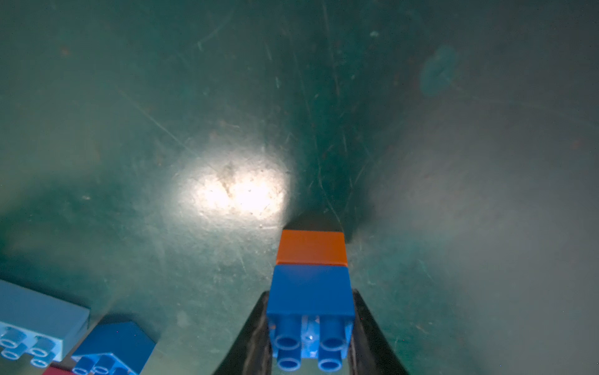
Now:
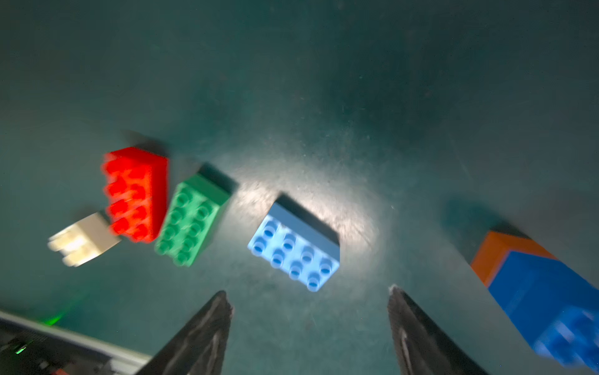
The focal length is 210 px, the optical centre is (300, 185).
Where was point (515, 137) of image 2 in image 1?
[250, 87]
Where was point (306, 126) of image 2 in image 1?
out of view
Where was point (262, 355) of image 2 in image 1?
out of view
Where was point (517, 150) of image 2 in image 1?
[264, 107]
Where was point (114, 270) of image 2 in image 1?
out of view
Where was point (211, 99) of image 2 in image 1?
out of view
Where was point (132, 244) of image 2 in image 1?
out of view
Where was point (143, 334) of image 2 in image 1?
out of view
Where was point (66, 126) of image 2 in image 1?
out of view
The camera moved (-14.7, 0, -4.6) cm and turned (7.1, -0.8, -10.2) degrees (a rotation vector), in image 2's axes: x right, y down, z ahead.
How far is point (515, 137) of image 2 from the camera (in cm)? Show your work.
Match in image 1: (250, 87)
Lens distortion: small, but non-square pixels can throw off triangulation
Estimated depth: about 13.1 cm
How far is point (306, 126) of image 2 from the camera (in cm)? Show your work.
Match in image 1: out of view, so can't triangulate
Estimated depth: about 14.6 cm
